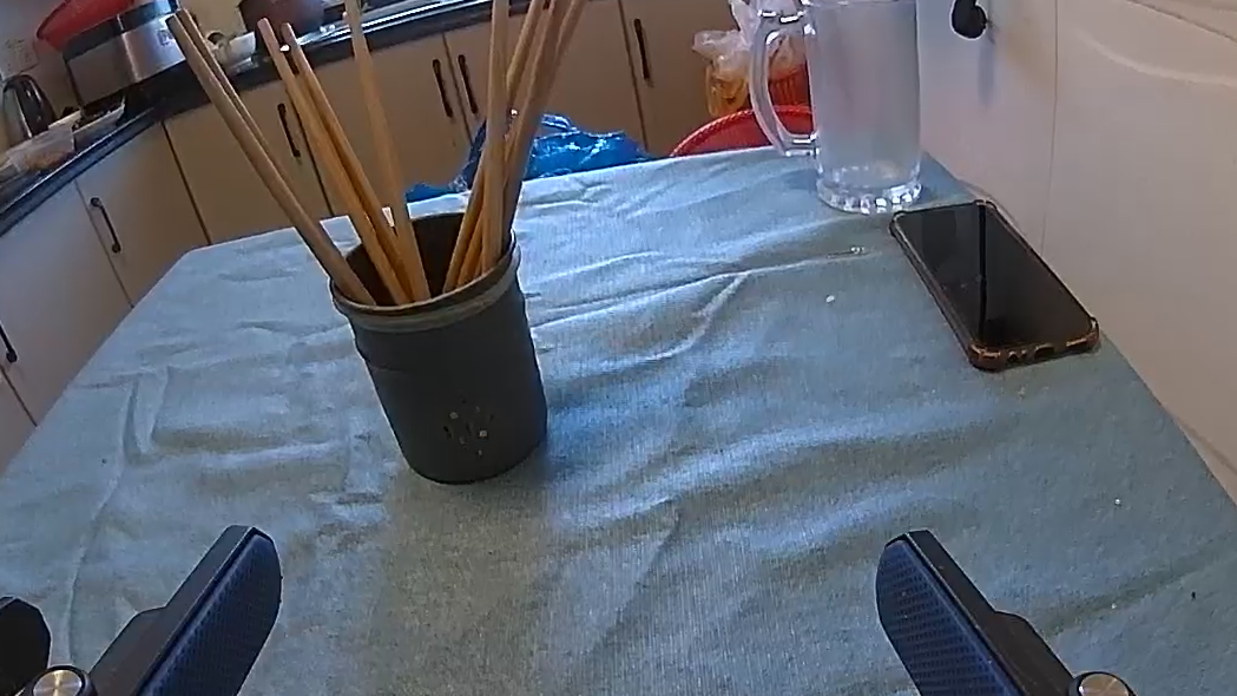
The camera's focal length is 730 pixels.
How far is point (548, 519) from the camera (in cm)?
30.1
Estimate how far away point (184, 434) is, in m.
0.397
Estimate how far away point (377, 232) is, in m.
0.318
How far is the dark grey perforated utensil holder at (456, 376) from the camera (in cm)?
32.2
